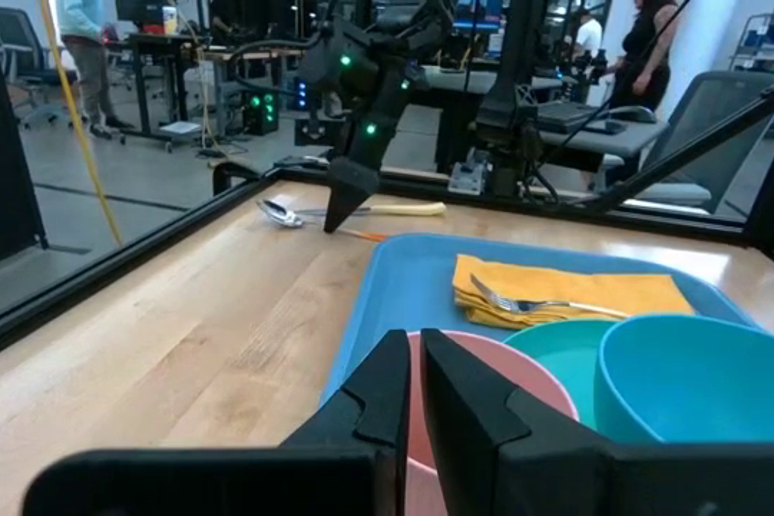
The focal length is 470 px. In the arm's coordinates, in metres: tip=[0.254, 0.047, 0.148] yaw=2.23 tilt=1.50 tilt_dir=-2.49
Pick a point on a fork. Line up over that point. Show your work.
Fork: pixel (516, 307)
Where the gripper would land: below the image
Gap right in the image: about 0.139 m
Gap up in the image: about 0.278 m
Image right, in the arm's axes = (cos(yaw), sin(yaw)) = (cos(2.23), sin(2.23)) = (-0.612, 0.790)
Image up, in the arm's axes = (-sin(yaw), cos(yaw)) = (-0.790, -0.612)
Move = gap right * image right + gap up * image up = 0.139 * (-0.612, 0.790) + 0.278 * (-0.790, -0.612) = (-0.305, -0.060) m
Target = tip + move = (0.254, 0.047) + (-0.305, -0.060) = (-0.051, -0.013) m
Length of the move = sqrt((-0.305)^2 + (-0.060)^2) = 0.311 m
Lined up to begin with (within 0.02 m)? 0.311 >= 0.02, so no
